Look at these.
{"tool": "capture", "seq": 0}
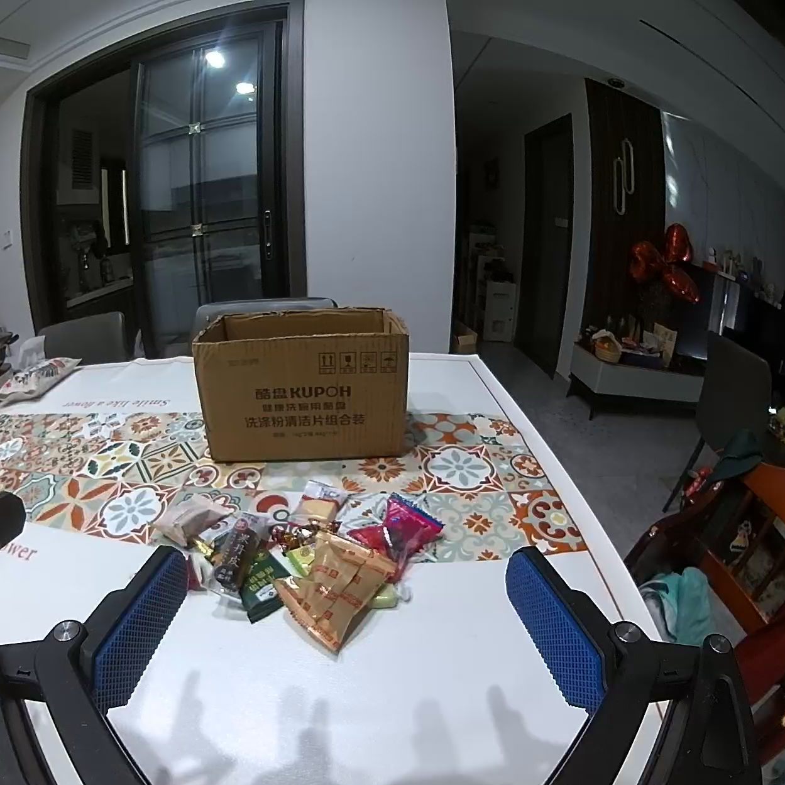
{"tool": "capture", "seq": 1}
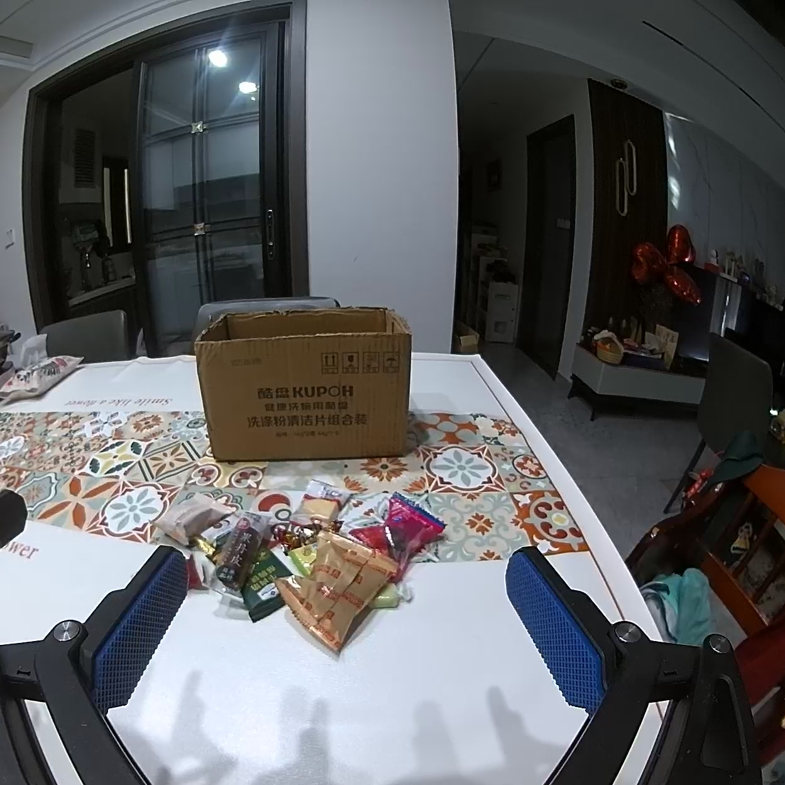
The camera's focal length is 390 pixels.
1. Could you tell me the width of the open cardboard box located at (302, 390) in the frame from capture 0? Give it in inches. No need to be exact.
Approximately 9 inches.
